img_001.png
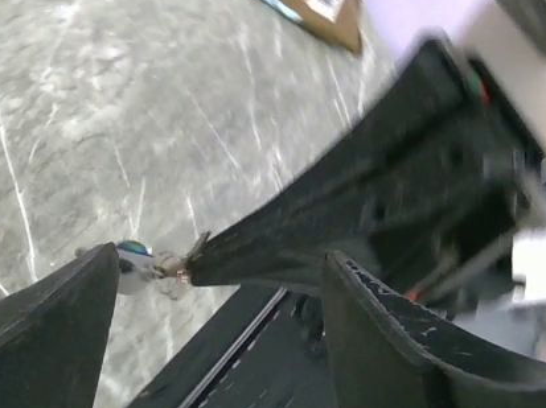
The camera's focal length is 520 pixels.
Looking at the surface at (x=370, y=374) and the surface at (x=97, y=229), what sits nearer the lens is the surface at (x=370, y=374).
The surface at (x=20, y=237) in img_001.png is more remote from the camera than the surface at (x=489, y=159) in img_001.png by 5.8 inches.
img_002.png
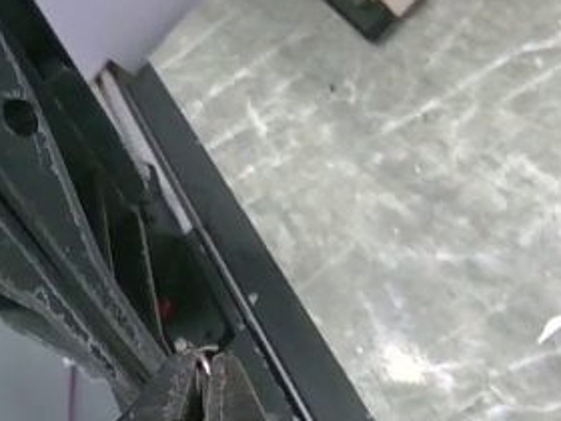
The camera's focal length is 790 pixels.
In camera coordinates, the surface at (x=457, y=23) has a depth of 22.4 inches.
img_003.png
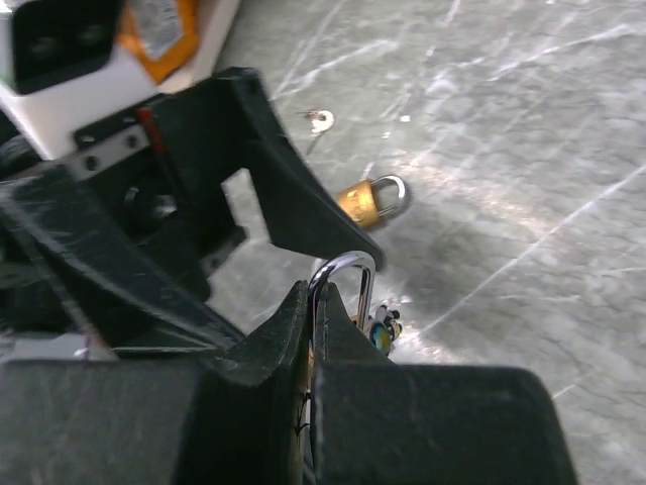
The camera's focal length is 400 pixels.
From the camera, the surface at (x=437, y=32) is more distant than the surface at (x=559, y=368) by 3.2 inches.
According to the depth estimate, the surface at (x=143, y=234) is 6.9 inches from the camera.
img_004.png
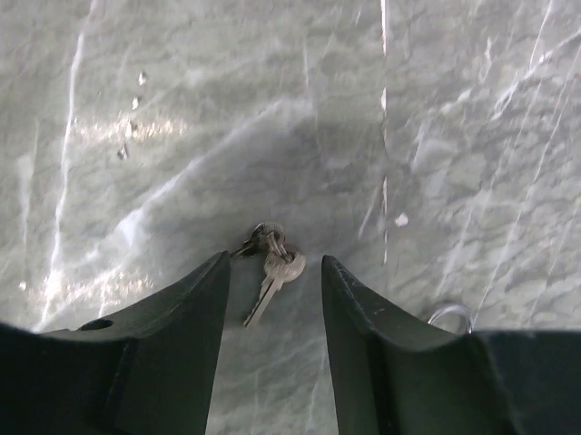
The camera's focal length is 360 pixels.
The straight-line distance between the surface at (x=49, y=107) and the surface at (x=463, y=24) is 7.0 inches.
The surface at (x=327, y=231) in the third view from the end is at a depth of 22.0 inches.
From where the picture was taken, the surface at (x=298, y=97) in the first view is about 20.2 inches away.
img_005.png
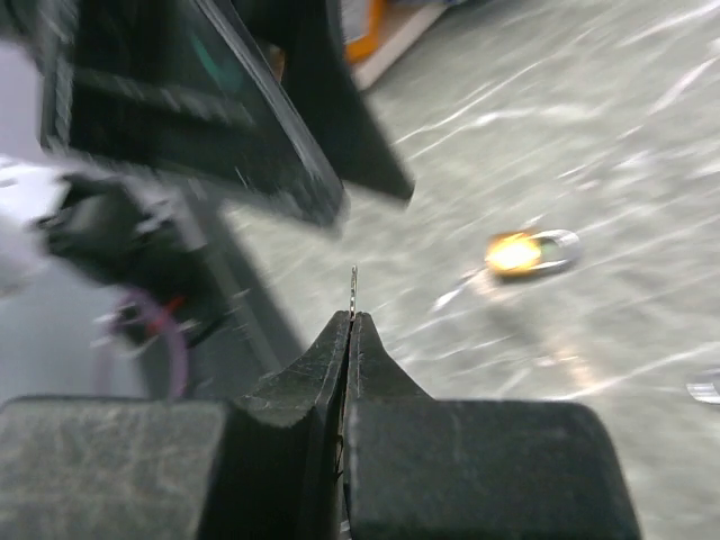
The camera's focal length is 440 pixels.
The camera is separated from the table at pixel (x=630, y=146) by 13.1 inches.
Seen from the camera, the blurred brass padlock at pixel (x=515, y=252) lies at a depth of 12.8 inches.
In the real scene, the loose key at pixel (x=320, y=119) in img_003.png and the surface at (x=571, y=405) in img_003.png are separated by 11.5 inches, point to point.
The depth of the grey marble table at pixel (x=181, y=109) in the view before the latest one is 5.6 inches.
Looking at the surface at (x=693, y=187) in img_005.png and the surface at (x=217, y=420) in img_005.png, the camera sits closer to the surface at (x=217, y=420) in img_005.png.
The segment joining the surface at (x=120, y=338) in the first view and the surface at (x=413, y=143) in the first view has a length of 9.9 inches.
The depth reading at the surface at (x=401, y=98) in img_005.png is 18.9 inches.
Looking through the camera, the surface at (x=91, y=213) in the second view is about 8.2 inches away.
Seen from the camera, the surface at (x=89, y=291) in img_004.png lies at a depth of 5.7 inches.
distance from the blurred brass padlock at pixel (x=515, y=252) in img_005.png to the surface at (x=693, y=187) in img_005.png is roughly 4.9 inches
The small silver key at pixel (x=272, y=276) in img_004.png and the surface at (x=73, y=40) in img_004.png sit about 4.8 inches from each other.
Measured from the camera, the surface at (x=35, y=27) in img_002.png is 8.4 inches away.
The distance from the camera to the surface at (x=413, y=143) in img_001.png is 7.1 inches.
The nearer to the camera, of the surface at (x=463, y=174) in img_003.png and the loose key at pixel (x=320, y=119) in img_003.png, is the surface at (x=463, y=174) in img_003.png.
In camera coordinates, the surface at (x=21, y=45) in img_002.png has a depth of 8.3 inches.
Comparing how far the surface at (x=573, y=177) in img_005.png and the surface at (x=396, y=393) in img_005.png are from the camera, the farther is the surface at (x=573, y=177) in img_005.png.
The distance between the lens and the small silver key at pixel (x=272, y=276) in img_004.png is 6.4 inches.
